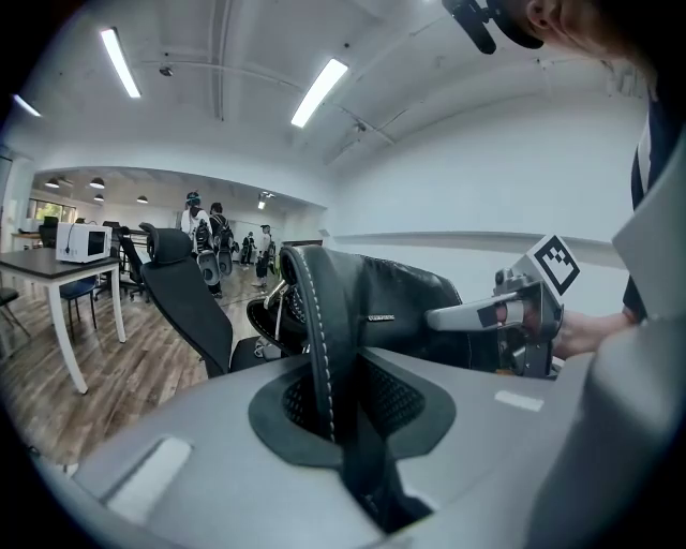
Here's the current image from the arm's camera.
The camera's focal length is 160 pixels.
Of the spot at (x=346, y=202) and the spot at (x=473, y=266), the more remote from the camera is the spot at (x=346, y=202).
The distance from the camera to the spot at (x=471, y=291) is 5 feet.
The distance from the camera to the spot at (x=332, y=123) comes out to 7 feet.
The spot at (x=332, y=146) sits 9 feet from the camera.
